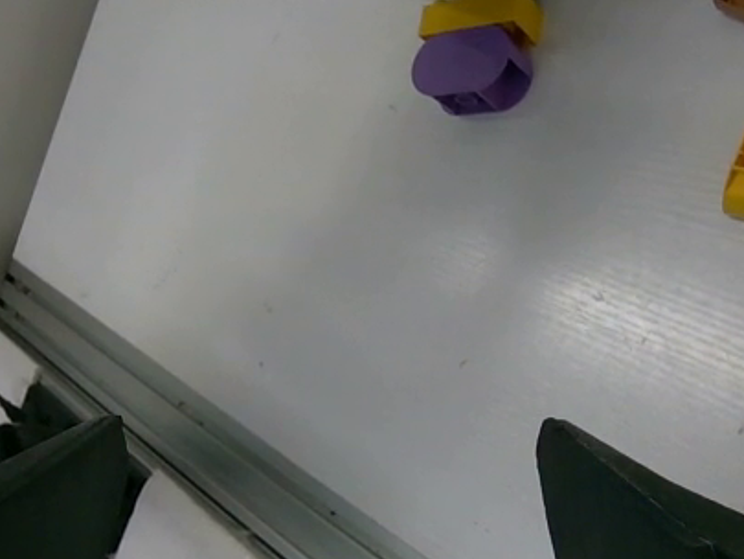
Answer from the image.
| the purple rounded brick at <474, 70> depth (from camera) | 40 centimeters. |
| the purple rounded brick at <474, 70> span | 7 centimeters. |
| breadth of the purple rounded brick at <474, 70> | 5 centimeters. |
